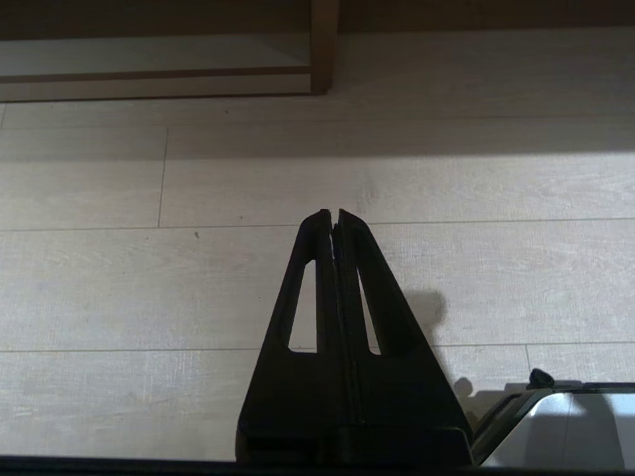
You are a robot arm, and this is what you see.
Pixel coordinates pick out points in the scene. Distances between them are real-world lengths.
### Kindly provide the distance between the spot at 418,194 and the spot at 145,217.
approx 456mm

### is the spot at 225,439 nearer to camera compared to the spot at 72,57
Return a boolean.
True

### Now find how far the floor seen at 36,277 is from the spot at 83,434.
Roughly 258mm.

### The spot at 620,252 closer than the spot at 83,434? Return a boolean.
False

